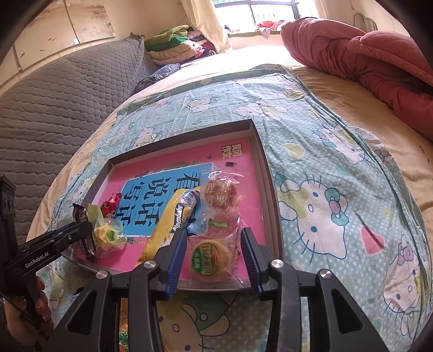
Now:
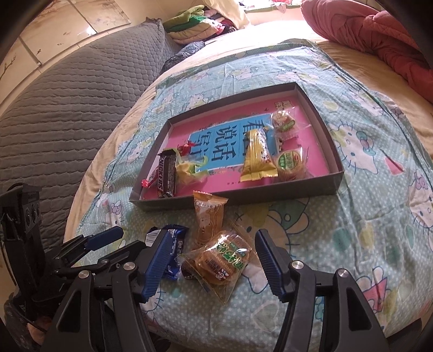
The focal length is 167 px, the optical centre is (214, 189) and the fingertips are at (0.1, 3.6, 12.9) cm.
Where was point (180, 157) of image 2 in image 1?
[102, 217]
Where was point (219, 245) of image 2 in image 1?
[122, 336]
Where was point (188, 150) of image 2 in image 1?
[114, 206]
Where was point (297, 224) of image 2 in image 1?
[215, 327]
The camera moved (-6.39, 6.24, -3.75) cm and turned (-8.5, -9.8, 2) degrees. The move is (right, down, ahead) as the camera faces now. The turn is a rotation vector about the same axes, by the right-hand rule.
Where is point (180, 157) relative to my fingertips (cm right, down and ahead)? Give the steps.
In image 1: (102, 217)
Lens distortion: too large to triangulate
Depth ≈ 24.7 cm
Right of the camera ≈ -5.3 cm
Down from the camera ≈ -4.8 cm
Offset = (right, down, depth) - fingertips = (-5.3, -4.8, 24.7) - (0.1, 3.6, 12.9) = (-5.4, -8.4, 11.8) cm
If I closed now, would that point be between the fingertips? no
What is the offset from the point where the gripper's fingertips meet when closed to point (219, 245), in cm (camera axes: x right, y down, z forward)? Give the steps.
In image 1: (122, 336)
Lens distortion: too large to triangulate
Depth ≈ 15.3 cm
Right of the camera ≈ 0.5 cm
Down from the camera ≈ 5.4 cm
Offset = (right, down, depth) - fingertips = (0.5, 5.4, 15.3) - (0.1, 3.6, 12.9) = (0.4, 1.8, 2.4) cm
If I closed now, would that point be between the fingertips? no
